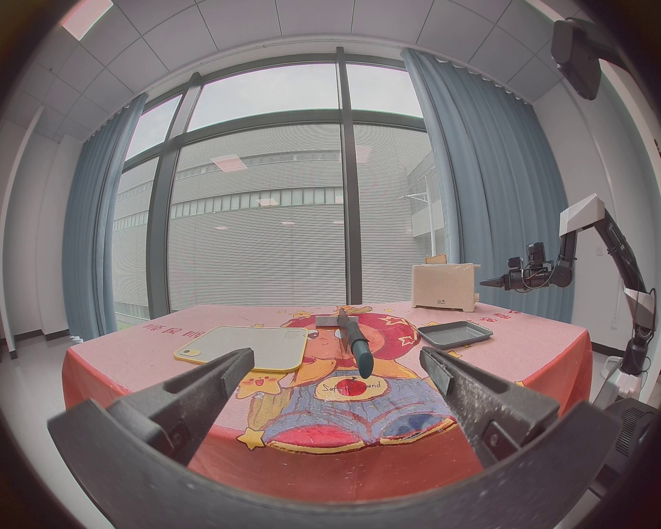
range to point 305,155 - 1119 millimeters
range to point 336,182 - 1121 millimeters
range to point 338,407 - 176 millimeters
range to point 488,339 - 282 millimeters
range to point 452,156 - 835 millimeters
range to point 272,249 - 1115 millimeters
